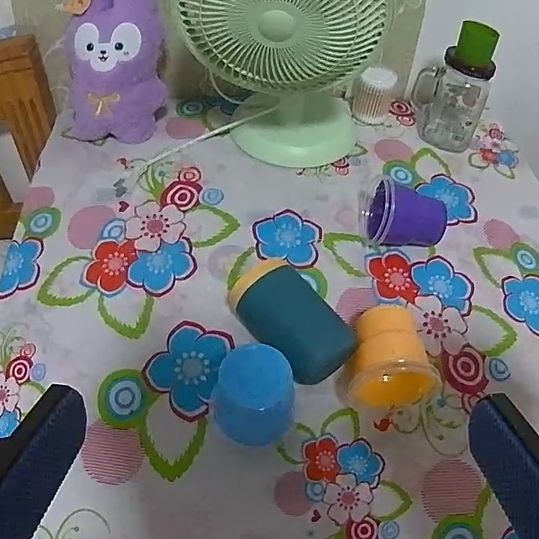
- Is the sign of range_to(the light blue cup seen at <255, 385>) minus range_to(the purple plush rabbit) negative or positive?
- negative
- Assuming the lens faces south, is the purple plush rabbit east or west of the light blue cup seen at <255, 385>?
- east
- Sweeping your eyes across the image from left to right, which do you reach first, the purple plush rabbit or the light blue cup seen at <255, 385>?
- the purple plush rabbit
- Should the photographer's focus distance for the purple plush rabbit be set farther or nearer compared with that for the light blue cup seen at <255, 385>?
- farther
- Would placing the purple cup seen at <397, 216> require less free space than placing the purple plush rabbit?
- yes
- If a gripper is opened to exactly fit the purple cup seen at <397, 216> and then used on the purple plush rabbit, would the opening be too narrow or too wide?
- too narrow
